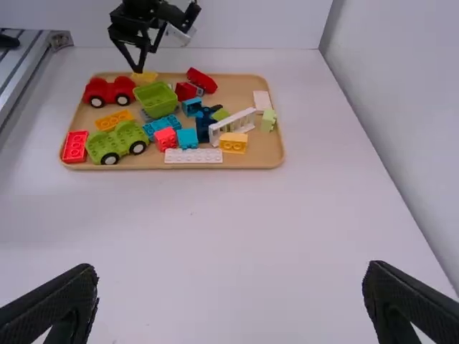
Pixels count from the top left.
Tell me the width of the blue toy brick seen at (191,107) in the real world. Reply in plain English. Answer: Just about 1.4 inches.
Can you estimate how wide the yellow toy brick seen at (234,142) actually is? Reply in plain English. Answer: 1.8 inches wide.
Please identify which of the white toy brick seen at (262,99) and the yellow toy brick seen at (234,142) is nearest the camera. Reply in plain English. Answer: The yellow toy brick is closest.
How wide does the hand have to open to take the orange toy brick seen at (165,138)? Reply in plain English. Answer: About 1.5 inches across.
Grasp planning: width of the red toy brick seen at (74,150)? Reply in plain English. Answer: Around 1.4 inches, I'd say.
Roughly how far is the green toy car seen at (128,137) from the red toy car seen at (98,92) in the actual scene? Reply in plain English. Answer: About 5.3 inches apart.
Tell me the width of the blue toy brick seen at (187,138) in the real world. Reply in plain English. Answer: It's about 1.2 inches across.
